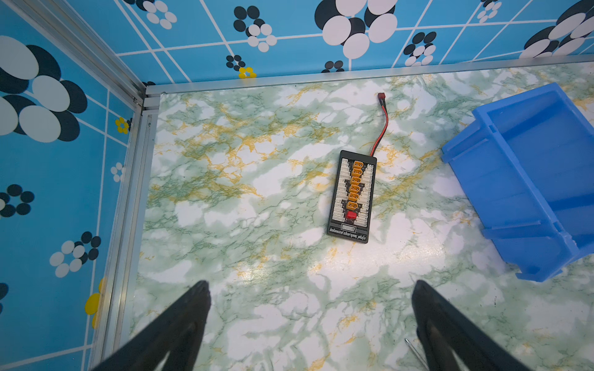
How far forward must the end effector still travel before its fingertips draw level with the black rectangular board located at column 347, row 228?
The black rectangular board located at column 347, row 228: 20.1 cm.

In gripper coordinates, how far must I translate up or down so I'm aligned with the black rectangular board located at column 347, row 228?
The gripper's vertical error to the black rectangular board located at column 347, row 228, expressed in its own frame, is 13.5 cm down.

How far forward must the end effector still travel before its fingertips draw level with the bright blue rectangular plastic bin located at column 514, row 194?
The bright blue rectangular plastic bin located at column 514, row 194: 18.7 cm.

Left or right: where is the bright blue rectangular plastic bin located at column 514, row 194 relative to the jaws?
Right, I think.

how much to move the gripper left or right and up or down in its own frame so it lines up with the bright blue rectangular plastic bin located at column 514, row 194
The in-plane displacement from the gripper axis to the bright blue rectangular plastic bin located at column 514, row 194 amounts to 29.5 cm to the right and 6.7 cm down.

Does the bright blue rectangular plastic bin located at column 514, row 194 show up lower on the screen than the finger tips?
No.

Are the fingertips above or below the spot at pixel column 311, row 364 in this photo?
The fingertips appear above the spot at pixel column 311, row 364 in the photo.

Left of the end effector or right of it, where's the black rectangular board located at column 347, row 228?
From what I can see, right.

